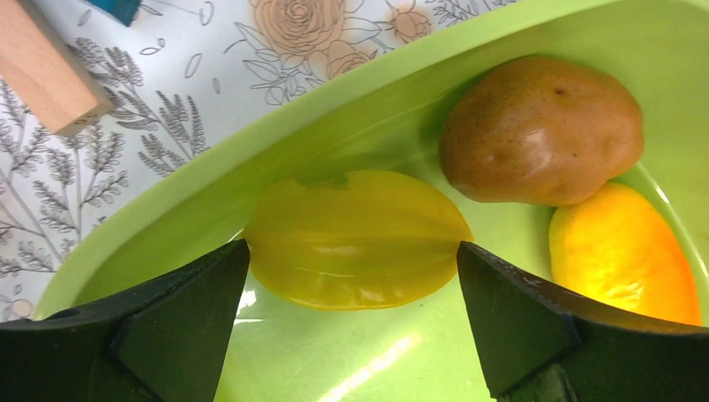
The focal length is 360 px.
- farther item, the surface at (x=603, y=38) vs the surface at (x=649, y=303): the surface at (x=649, y=303)
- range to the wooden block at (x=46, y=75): 5.8 in
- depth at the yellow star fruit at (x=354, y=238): 5.4 in
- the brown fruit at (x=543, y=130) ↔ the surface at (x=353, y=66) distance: 3.7 in
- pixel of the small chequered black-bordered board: not in view
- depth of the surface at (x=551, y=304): 3.2 in
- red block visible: 0
